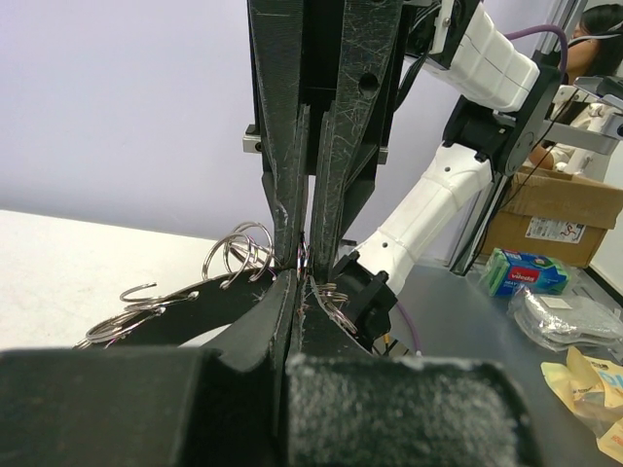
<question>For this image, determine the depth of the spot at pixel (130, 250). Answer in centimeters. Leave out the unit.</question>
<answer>65.5</answer>
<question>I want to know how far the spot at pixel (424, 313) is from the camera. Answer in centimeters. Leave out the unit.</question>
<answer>64.2</answer>
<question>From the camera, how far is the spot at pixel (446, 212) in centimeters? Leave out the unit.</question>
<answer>44.7</answer>
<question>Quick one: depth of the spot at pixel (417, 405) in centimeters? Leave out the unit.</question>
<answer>3.1</answer>
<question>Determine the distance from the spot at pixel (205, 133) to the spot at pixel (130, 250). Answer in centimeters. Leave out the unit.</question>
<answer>24.2</answer>
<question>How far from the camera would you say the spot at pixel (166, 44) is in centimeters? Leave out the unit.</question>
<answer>60.4</answer>
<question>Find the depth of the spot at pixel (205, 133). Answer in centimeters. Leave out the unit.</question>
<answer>67.8</answer>
